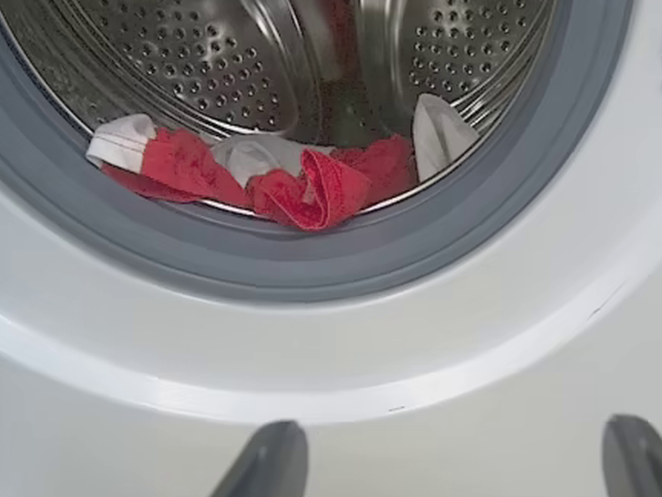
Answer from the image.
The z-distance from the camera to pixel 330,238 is 0.46 m.
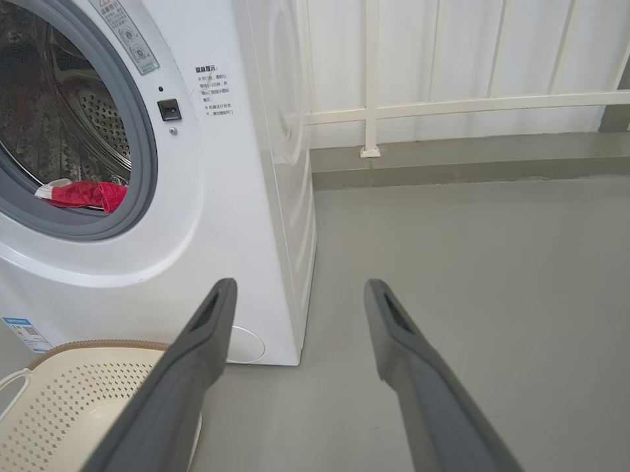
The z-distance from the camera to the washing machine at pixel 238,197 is 0.39 m.
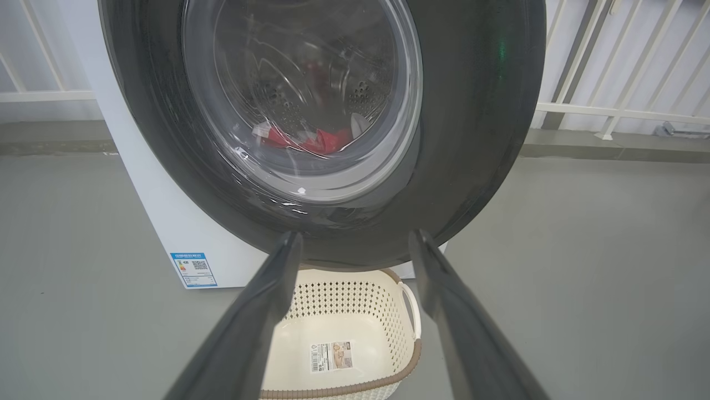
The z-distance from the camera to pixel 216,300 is 0.64 m.
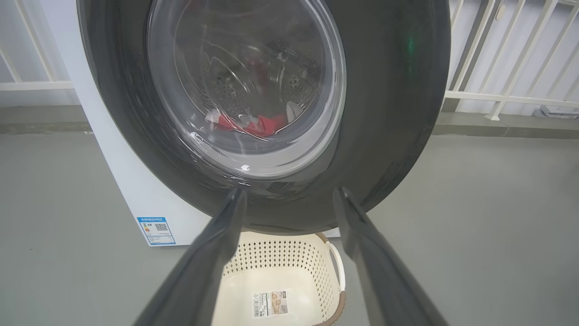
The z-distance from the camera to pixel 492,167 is 1.12 m.
